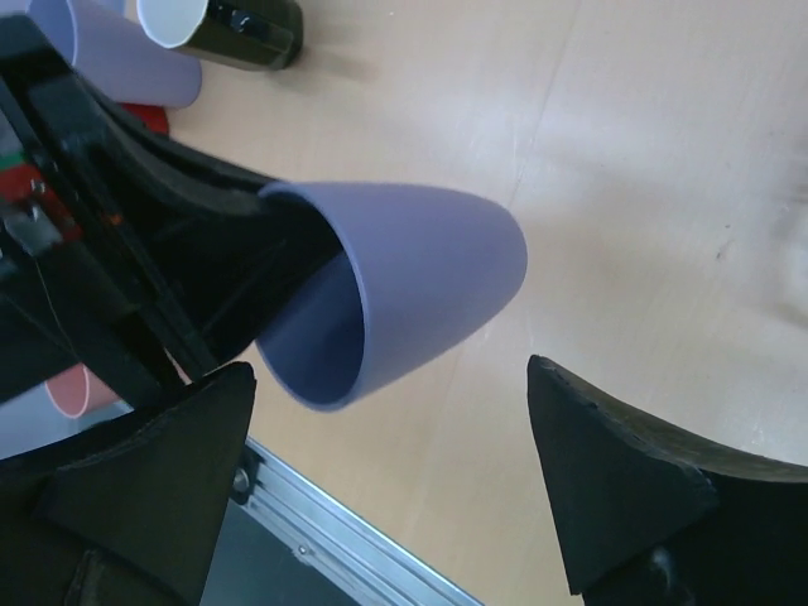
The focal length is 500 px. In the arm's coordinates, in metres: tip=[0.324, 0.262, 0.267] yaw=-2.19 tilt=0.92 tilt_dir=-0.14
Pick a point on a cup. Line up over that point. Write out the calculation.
Cup: at (417, 272)
Where the gripper would land: (393, 369)
Gap right in the picture ≈ 0.003 m
Gap up in the picture ≈ 0.029 m
Picture right, in the arm's axes = (cos(yaw), sin(yaw)) = (cos(-2.19), sin(-2.19)) = (-0.580, -0.814)
Picture up, in the arm's axes = (-sin(yaw), cos(yaw)) = (0.814, -0.580)
Move = gap right × picture right + gap up × picture up = 0.003 × (-0.580, -0.814) + 0.029 × (0.814, -0.580) = (0.022, -0.019) m
Goal = tip + move = (0.324, 0.262) + (0.022, -0.019) = (0.346, 0.243) m
Length of the move = √(0.022² + (-0.019)²) = 0.029 m
Lined up to begin with (within 0.02 m)? 0.029 ≥ 0.02, so no
